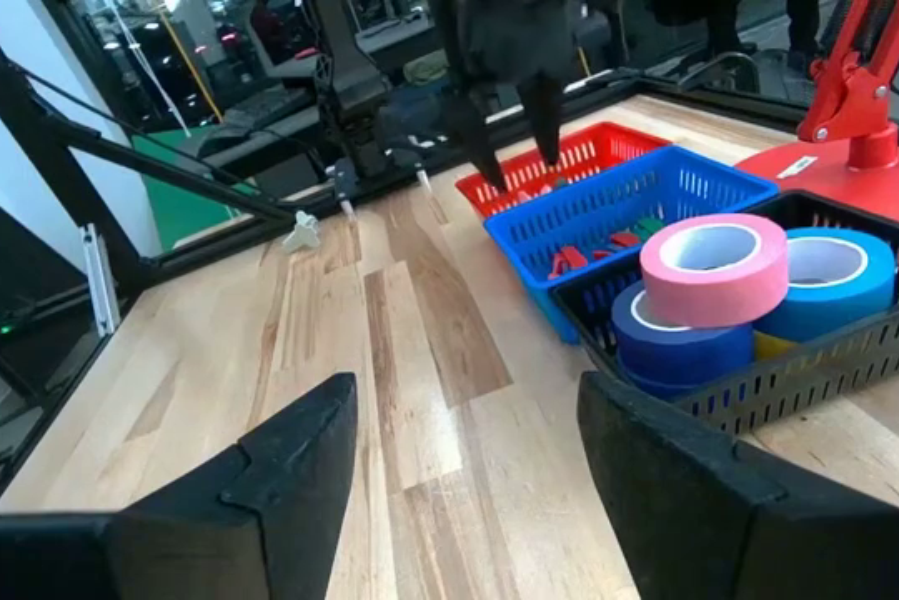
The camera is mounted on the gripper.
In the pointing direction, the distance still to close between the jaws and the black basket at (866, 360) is 10.7 centimetres.
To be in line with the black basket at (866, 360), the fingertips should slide 17.6 centimetres to the right.
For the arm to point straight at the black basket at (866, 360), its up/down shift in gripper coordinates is 4.9 centimetres down.
